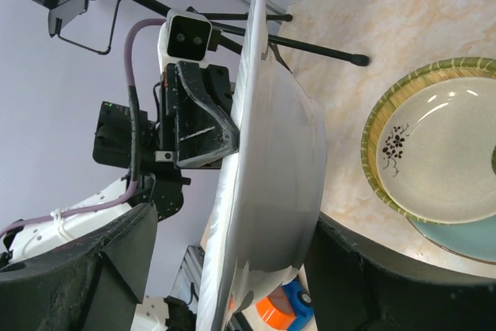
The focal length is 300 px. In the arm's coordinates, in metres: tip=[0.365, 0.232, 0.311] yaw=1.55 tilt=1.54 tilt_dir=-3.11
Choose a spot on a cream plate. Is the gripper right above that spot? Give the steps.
Cream plate: at (443, 130)
Spot straight below the gripper: (492, 290)
Gap right in the picture ≈ 0.041 m, after correcting for the viewing angle (in raw pixels, the point is left of the landing spot)
Gap up in the picture ≈ 0.152 m
Picture right, in the arm's axes = (cos(yaw), sin(yaw)) = (cos(1.55), sin(1.55)) = (0.021, 1.000)
Picture up, in the arm's axes = (-sin(yaw), cos(yaw)) = (-1.000, 0.021)
Move = gap right × picture right + gap up × picture up = 0.041 × (0.021, 1.000) + 0.152 × (-1.000, 0.021) = (-0.151, 0.044) m
Goal = tip + move = (0.365, 0.232) + (-0.151, 0.044) = (0.214, 0.276) m
Length of the move = √((-0.151)² + 0.044²) = 0.157 m
Lined up (within 0.02 m)? 0.157 ≥ 0.02, so no
